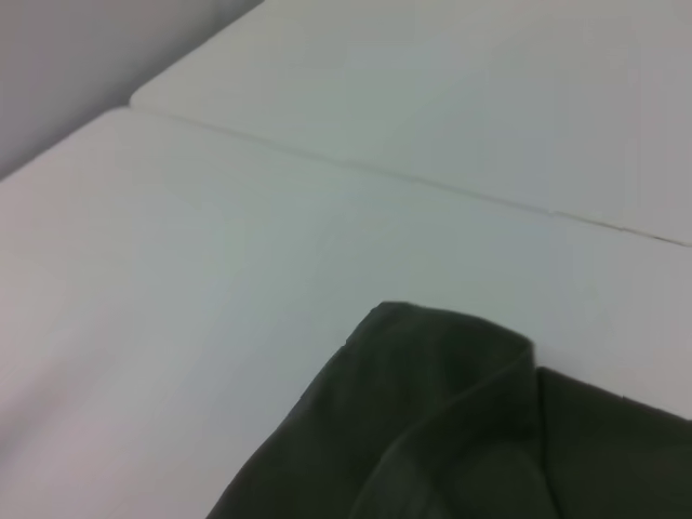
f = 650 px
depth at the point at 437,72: 58.8 cm
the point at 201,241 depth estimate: 49.9 cm
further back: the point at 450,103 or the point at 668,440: The point at 450,103
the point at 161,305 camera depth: 45.5 cm
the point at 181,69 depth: 77.4 cm
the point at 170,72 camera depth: 77.7 cm
